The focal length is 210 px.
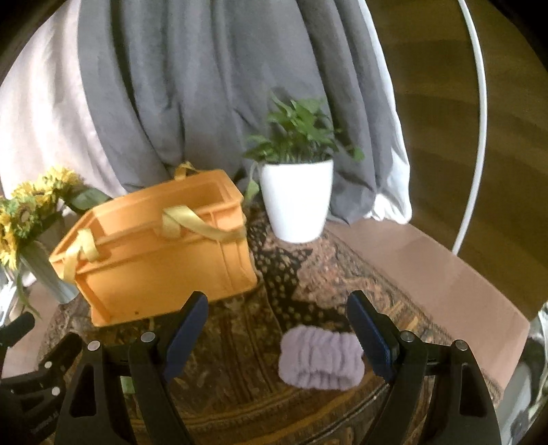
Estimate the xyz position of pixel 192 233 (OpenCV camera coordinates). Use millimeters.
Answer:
(-95, -1, 224)

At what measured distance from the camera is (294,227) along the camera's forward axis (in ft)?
1.28

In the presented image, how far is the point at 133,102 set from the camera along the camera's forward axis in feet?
0.99

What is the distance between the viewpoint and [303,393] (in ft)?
0.56

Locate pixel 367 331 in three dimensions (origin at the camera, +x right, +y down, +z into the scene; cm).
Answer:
(4.0, 4.3, 8.1)

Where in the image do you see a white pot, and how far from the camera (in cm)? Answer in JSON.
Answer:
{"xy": [296, 202], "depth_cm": 35.7}

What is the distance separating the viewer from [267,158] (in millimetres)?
329

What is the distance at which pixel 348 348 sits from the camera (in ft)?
0.58

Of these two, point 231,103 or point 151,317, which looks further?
point 231,103

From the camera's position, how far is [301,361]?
0.17m

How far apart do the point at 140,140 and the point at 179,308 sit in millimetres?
339

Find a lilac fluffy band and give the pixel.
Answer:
(320, 358)

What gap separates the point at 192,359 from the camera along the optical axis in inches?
8.20

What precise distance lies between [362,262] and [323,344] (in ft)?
0.66

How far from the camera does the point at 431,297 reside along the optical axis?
0.25 metres

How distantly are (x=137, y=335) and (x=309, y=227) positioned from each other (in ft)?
1.14

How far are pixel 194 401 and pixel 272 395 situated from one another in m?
0.09

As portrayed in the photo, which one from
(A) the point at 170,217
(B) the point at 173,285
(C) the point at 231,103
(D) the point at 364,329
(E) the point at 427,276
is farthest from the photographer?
(C) the point at 231,103

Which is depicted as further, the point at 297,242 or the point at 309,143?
the point at 297,242
